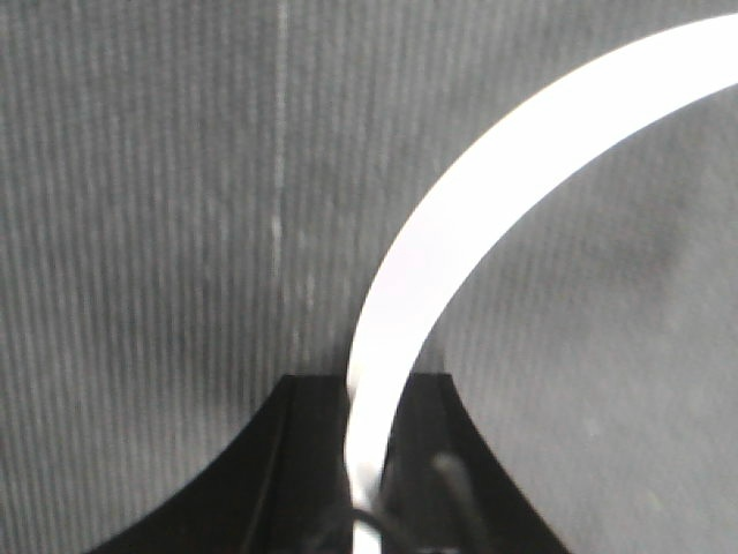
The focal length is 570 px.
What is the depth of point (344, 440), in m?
0.094
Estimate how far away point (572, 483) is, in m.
0.129
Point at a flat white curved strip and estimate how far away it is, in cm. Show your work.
Pixel: (461, 232)
Edges: (350, 407), (678, 26)
Apparent size = √((678 - 350)² + (407 - 26)²) = 503 px
Actual size ≈ 8.2 cm
Depth = focal length × actual size / apparent size = 570 × 8.2 / 503 = 9.3 cm
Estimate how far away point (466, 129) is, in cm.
9.8
